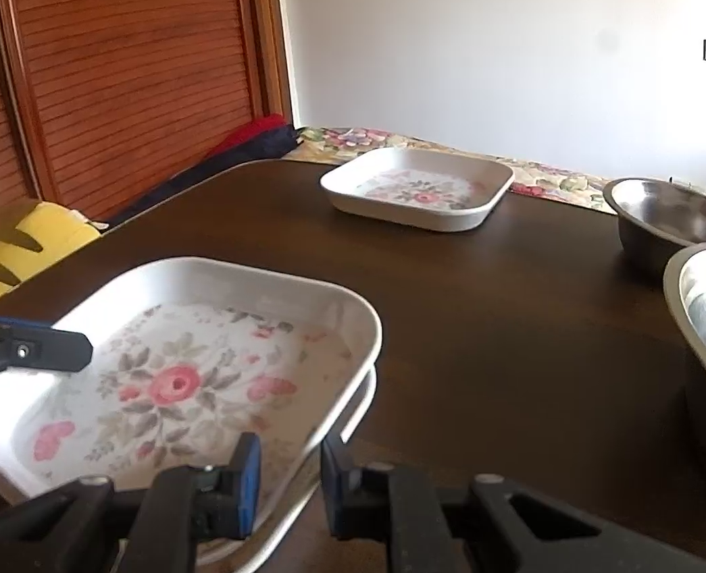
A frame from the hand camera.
| farther item, the spot at pixel column 641, row 1 vs the spot at pixel column 490, row 364 | spot at pixel column 641, row 1 |
| larger camera distance the spot at pixel column 237, row 295 or the spot at pixel column 476, row 73 | spot at pixel column 476, row 73 |
| viewer distance to the spot at pixel column 611, row 35 (m) | 1.61 |
| the spot at pixel column 370, row 74 depth value (m) | 2.17 |
| distance camera to the spot at pixel column 596, row 460 (m) | 0.19 |
